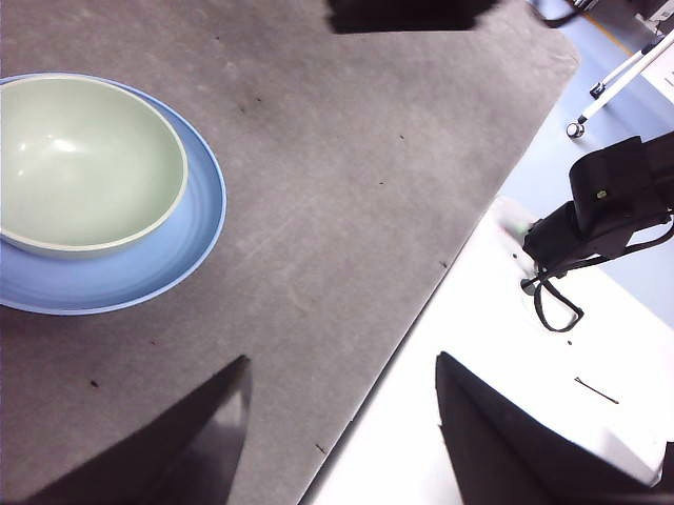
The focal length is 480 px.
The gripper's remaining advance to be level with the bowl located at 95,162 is 24 centimeters.
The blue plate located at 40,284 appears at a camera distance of 29 centimeters.
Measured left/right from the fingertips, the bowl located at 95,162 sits 18 centimeters to the left.
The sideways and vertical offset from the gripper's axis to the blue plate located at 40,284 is 18 centimeters to the left and 5 centimeters down.
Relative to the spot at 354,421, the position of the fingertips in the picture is higher.
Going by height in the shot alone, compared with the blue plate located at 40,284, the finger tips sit lower.
